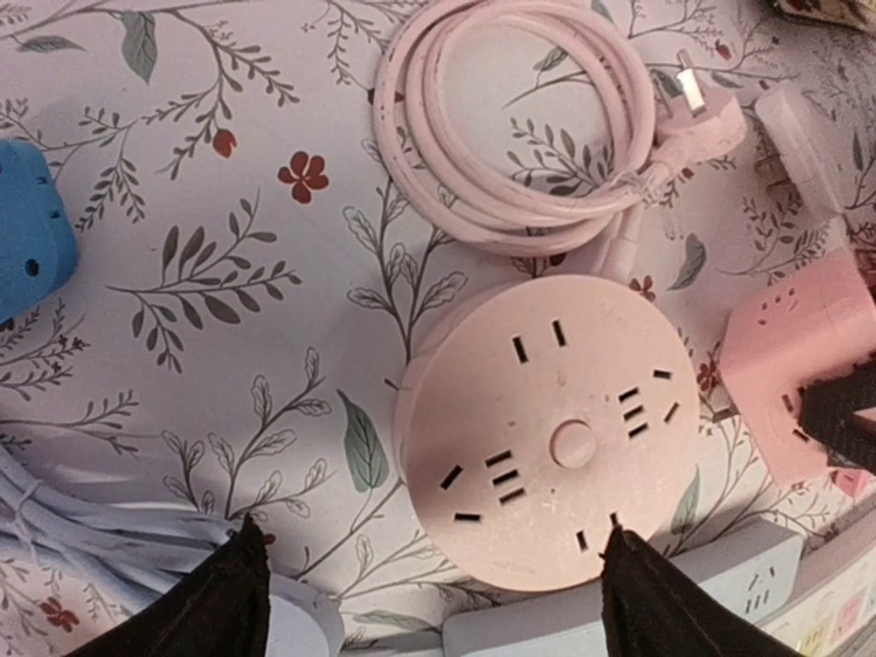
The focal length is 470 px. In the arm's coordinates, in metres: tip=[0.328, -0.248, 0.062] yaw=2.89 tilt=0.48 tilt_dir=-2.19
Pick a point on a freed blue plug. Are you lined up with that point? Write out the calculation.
Freed blue plug: at (37, 242)
Going straight down, the gripper lands at: (416, 509)
Error right in the picture: about -0.120 m
Error up in the picture: about 0.077 m
Picture right, in the arm's axes = (cos(yaw), sin(yaw)) = (cos(2.89), sin(2.89)) = (-0.969, 0.249)
Picture up, in the arm's axes = (-sin(yaw), cos(yaw)) = (-0.249, -0.969)
Move = error right * picture right + error up * picture up = -0.120 * (-0.969, 0.249) + 0.077 * (-0.249, -0.969) = (0.097, -0.104) m
Goal = tip + move = (0.328, -0.248) + (0.097, -0.104) = (0.425, -0.352) m
Length of the move = sqrt(0.097^2 + (-0.104)^2) = 0.142 m
Lined up (within 0.02 m)? 0.142 >= 0.02, so no
